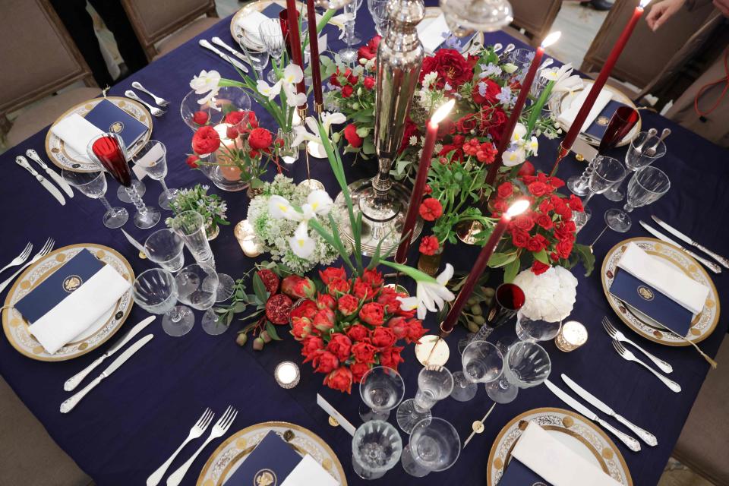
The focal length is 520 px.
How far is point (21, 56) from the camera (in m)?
1.534
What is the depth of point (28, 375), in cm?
99.0
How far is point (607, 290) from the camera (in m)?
1.138
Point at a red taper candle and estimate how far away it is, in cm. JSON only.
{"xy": [421, 180], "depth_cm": 78.9}
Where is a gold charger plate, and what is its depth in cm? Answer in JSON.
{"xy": [676, 263], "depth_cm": 118.9}
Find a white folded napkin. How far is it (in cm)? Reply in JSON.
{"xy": [79, 309], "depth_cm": 103.6}
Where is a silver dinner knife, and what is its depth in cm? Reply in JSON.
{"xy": [593, 417], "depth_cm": 99.7}
